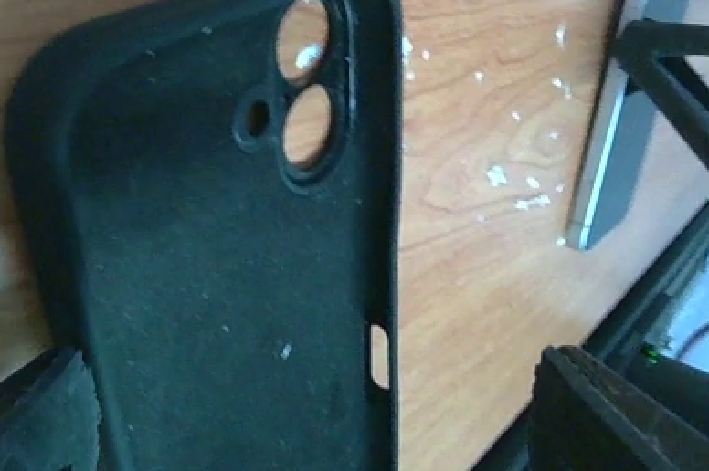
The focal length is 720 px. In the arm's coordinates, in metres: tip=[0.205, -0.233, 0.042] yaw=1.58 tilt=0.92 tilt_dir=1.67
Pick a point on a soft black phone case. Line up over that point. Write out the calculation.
Soft black phone case: pixel (218, 274)
Going straight down, the gripper lands at: (160, 311)
Gap right in the image ≈ 0.013 m
Gap up in the image ≈ 0.001 m
Image right, in the arm's axes = (cos(yaw), sin(yaw)) = (cos(1.58), sin(1.58)) = (-0.009, 1.000)
Image up, in the arm's axes = (-sin(yaw), cos(yaw)) = (-1.000, -0.009)
Move = gap right × image right + gap up × image up = 0.013 × (-0.009, 1.000) + 0.001 × (-1.000, -0.009) = (-0.001, 0.013) m
Goal = tip + move = (0.205, -0.233) + (-0.001, 0.013) = (0.204, -0.220) m
Length of the move = √((-0.001)² + 0.013²) = 0.013 m
Already lined up (within 0.02 m)? 0.013 < 0.02, so yes
